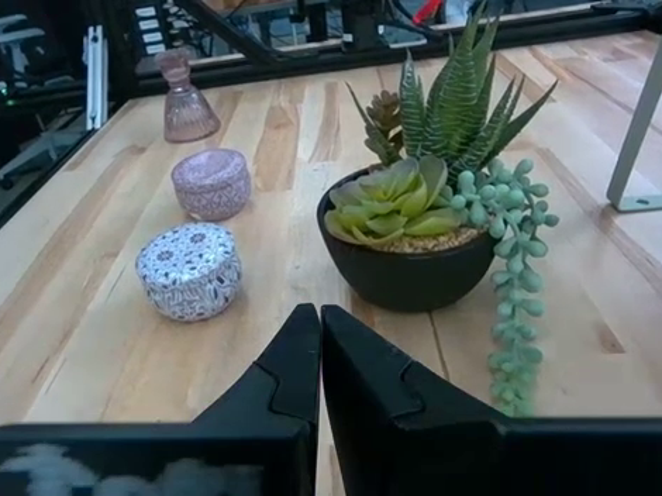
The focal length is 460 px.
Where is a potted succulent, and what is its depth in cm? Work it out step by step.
Pixel: (434, 210)
Edges: (328, 191), (559, 219)
Apparent span = sqrt((559 - 328)**2 + (219 - 191)**2) = 233 px
Real span ~ 11.8 cm
Distance from the camera = focal length * real span / apparent span = 460 * 11.8 / 233 = 23.3 cm
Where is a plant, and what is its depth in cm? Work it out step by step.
Pixel: (390, 203)
Edges: (326, 214), (449, 192)
Apparent span = sqrt((449 - 326)**2 + (214 - 192)**2) = 125 px
Real span ~ 6.2 cm
Distance from the camera = focal length * real span / apparent span = 460 * 6.2 / 125 = 22.8 cm
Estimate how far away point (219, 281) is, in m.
0.271
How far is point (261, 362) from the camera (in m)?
0.075
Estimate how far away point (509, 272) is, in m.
0.229
